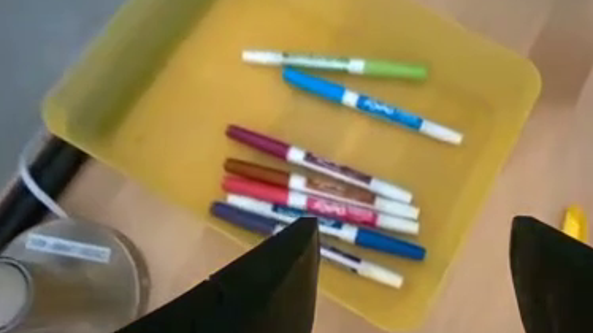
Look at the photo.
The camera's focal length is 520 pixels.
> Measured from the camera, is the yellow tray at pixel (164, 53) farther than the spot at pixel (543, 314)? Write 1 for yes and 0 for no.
1
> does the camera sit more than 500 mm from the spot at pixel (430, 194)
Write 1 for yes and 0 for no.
0
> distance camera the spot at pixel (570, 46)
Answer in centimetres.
37.3 cm
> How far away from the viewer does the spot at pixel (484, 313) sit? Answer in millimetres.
327 mm
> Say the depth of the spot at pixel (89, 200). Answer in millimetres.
374 mm
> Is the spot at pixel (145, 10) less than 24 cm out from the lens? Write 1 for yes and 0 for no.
0
